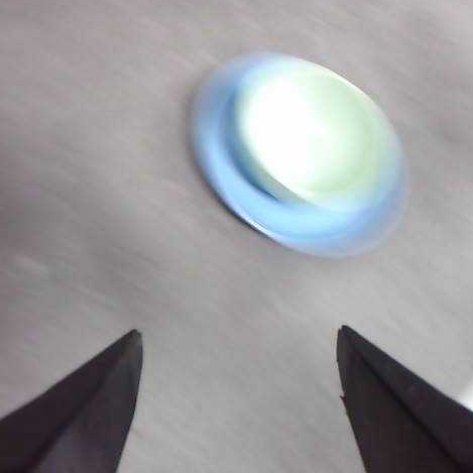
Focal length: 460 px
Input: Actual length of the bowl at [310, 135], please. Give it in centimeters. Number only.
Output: 23.1
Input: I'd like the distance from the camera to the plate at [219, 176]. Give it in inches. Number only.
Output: 15.3
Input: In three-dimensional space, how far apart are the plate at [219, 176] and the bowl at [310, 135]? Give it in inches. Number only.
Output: 4.7
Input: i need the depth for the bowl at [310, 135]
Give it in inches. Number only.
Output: 17.8
